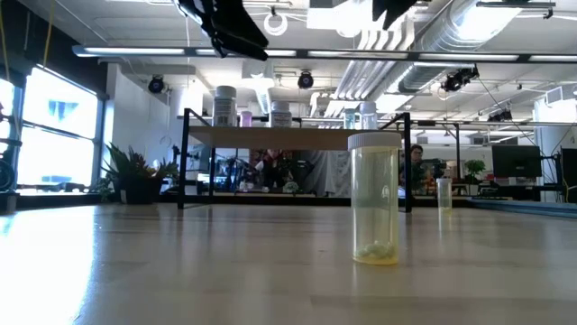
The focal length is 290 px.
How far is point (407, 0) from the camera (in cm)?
49.3
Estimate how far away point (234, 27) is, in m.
0.40
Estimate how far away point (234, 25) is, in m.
0.40
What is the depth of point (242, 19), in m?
0.41
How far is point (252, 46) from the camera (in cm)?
46.8
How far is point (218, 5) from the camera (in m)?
0.38
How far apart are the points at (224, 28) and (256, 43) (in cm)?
4.7
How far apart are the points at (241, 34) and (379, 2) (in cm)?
23.7
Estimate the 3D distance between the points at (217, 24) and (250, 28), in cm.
4.4
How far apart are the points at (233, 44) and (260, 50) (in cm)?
4.4
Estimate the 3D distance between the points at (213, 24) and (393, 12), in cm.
30.4
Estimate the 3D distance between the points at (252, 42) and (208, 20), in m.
0.08
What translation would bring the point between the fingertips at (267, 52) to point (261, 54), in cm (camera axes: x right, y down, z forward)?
-1.0, -0.5, 2.1
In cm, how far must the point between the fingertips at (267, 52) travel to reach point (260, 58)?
2.5
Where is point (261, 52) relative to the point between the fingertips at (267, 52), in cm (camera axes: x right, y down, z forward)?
-1.0, -0.8, 2.2
